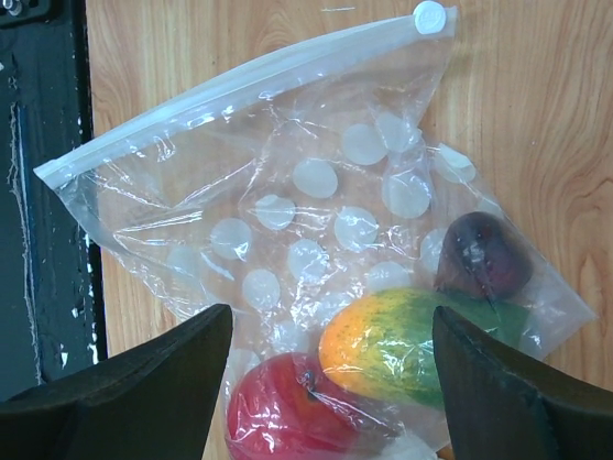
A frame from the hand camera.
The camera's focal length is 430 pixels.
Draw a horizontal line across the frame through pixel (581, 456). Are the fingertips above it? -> Yes.
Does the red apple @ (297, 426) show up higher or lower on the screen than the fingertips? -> The red apple @ (297, 426) is lower in the picture.
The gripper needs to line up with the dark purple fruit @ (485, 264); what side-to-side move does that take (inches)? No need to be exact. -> 3 inches to the right, more or less.
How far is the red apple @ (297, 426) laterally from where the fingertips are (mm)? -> Best guess: 21 millimeters to the left.
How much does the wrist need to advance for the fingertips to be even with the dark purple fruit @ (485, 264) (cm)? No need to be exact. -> About 6 centimeters.
